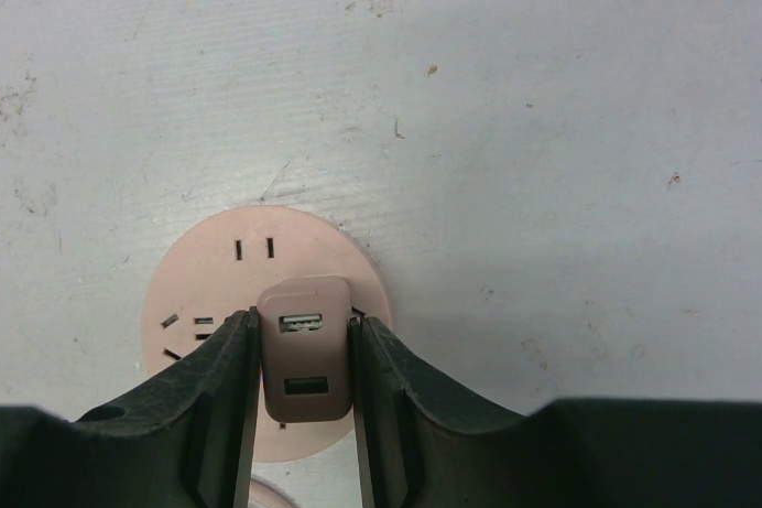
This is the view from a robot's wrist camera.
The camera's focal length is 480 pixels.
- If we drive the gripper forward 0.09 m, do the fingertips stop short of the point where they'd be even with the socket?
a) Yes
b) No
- b
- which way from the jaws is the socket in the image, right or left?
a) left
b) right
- a
